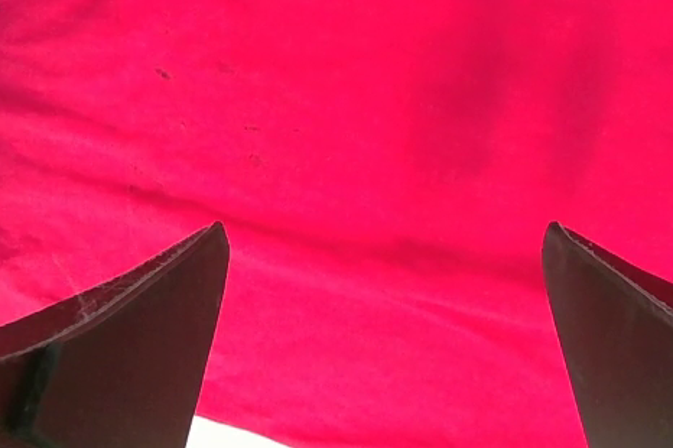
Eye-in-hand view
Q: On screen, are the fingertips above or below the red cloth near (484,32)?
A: below
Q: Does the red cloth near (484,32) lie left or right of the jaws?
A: right
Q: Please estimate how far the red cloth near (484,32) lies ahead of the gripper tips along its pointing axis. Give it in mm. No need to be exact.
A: 93
